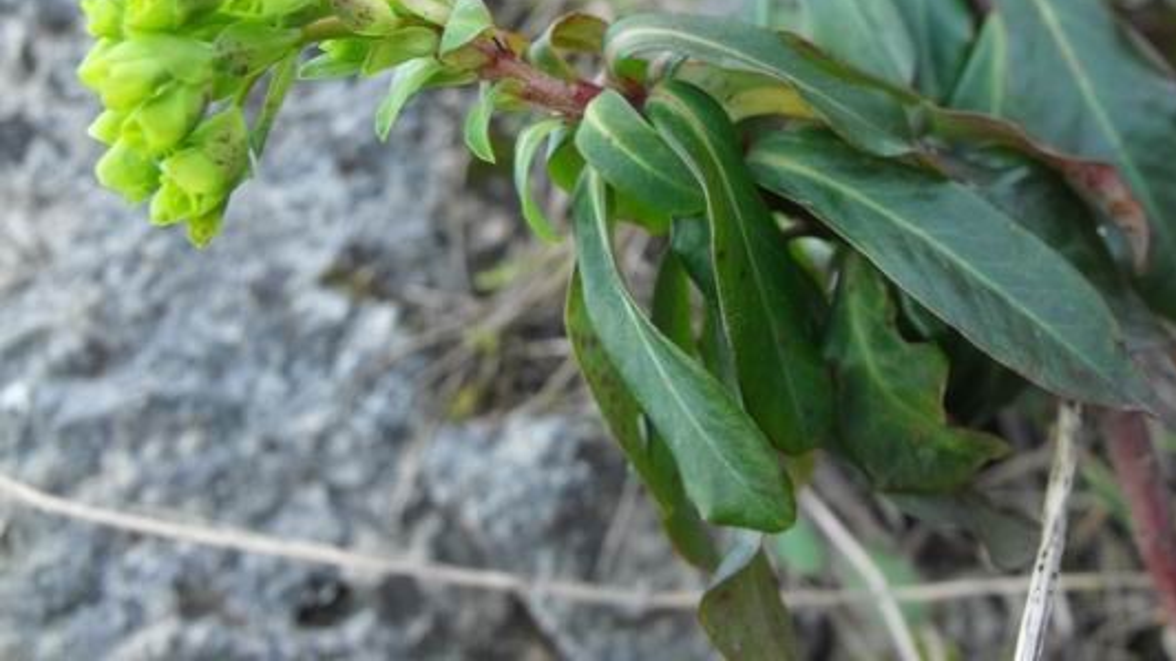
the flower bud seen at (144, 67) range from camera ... 0.246 m.
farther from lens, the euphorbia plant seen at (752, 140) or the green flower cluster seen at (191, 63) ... The euphorbia plant.
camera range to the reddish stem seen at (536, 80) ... 0.272 m.
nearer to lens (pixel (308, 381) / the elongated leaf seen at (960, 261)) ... The elongated leaf seen at (960, 261).
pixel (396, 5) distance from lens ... 0.263 m.
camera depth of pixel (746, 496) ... 0.257 m.
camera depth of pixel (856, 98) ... 0.280 m.
